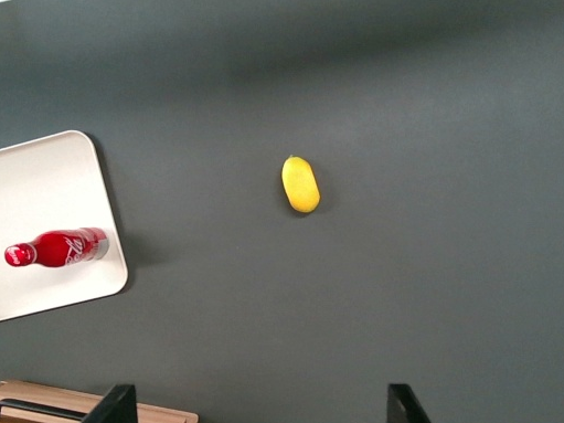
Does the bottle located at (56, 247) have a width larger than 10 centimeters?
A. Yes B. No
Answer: B. No
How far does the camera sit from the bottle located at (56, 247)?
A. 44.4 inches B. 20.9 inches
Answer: B. 20.9 inches
